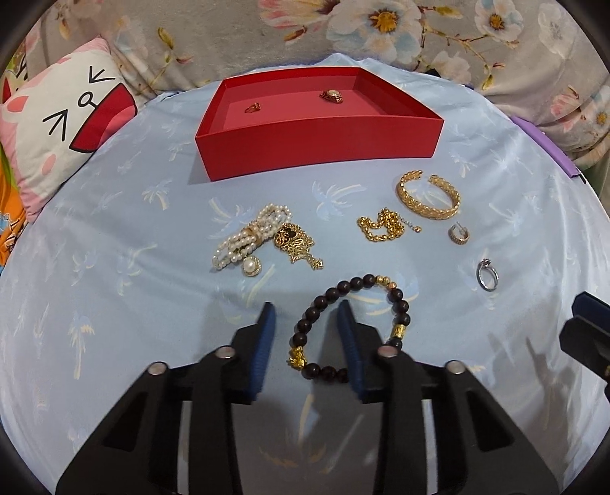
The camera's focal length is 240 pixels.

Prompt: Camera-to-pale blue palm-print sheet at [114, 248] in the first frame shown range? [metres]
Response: About 0.158 m.

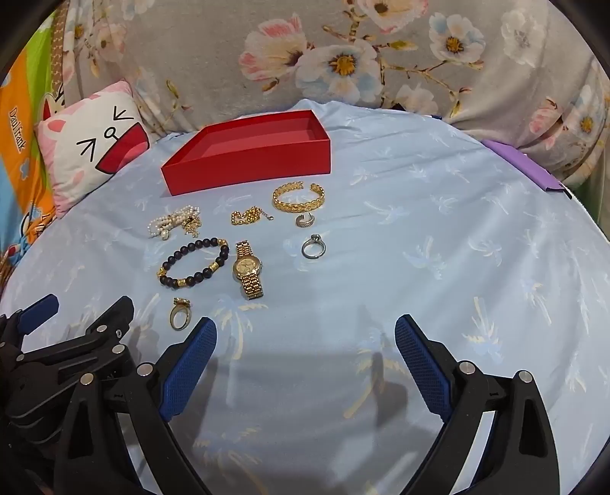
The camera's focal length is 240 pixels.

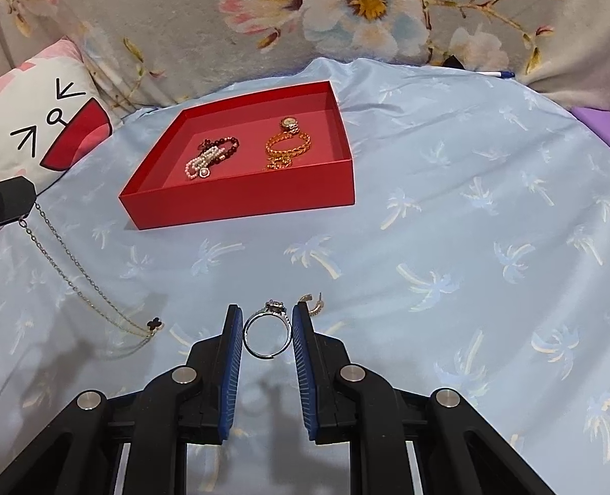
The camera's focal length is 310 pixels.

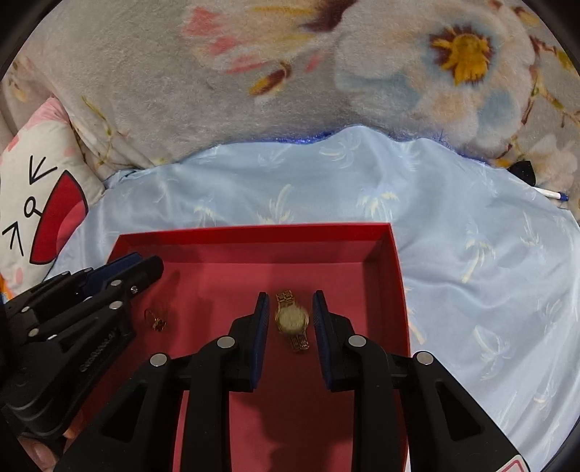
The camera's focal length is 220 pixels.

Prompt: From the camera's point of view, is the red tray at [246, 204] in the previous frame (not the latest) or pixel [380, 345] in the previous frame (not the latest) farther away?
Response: The red tray at [246, 204] in the previous frame (not the latest) sits farther back.

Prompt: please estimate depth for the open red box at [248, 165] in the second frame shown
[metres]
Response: 0.289 m from the camera.

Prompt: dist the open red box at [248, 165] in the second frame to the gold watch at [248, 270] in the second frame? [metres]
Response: Just about 0.173 m.

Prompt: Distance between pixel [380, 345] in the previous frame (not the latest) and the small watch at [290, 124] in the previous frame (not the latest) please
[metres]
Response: Looks like 0.322 m.

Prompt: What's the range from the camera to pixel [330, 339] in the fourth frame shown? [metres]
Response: Around 0.077 m.

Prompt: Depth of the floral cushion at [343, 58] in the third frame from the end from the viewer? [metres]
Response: Roughly 0.422 m from the viewpoint.

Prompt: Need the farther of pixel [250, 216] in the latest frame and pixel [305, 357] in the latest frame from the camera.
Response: Pixel [250, 216] in the latest frame, I'd say.

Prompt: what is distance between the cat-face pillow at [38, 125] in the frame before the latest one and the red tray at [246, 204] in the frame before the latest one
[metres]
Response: About 0.523 m.

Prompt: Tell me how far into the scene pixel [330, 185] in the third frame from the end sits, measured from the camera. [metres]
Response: 0.284 m, roughly.

